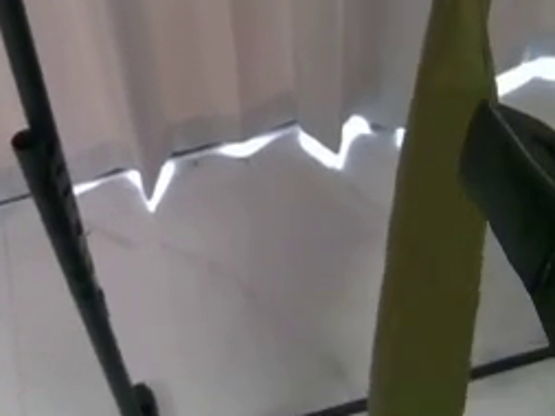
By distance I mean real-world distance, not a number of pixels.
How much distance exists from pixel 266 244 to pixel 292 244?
0.163 ft

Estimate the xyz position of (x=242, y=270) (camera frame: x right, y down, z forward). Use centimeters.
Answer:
(-7.1, 11.7, 137.1)

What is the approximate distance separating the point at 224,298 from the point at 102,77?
47.8 cm

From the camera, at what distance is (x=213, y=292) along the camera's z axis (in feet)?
4.400

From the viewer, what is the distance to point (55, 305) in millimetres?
1318

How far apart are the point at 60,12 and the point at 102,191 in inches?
16.20

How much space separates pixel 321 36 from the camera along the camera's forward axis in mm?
1396

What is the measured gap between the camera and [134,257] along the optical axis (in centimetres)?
138.5

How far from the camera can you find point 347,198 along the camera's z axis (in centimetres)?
147.9

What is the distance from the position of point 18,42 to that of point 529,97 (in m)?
1.494

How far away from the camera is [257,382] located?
4.044 feet

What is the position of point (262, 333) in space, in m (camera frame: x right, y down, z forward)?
(-0.032, 0.220, 1.289)

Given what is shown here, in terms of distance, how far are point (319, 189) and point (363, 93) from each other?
0.227 meters

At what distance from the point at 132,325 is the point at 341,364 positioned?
368 millimetres

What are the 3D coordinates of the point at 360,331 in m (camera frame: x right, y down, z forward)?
(0.135, 0.210, 1.295)

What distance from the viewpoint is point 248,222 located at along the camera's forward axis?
4.709ft

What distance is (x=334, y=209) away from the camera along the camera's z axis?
1.462 m

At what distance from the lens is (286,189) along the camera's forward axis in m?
1.486
